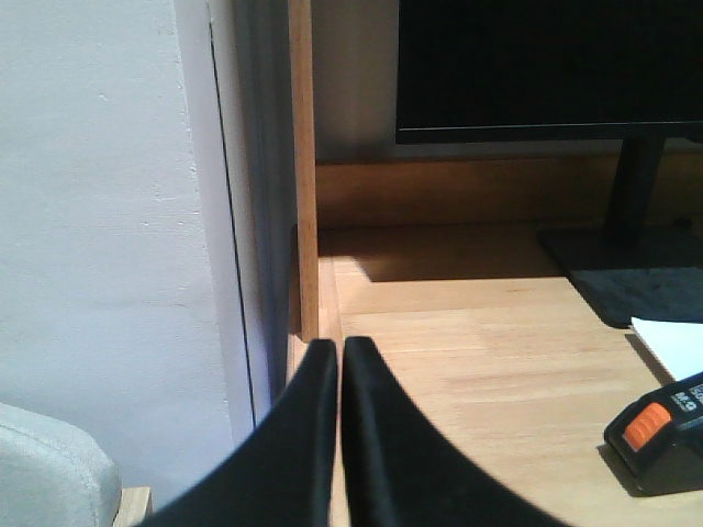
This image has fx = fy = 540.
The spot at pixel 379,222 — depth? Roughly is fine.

66 centimetres

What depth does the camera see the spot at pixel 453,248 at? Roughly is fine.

60 centimetres

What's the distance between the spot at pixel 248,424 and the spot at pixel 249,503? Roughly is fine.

46 centimetres

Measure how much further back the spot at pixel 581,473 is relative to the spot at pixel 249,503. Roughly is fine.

27 centimetres

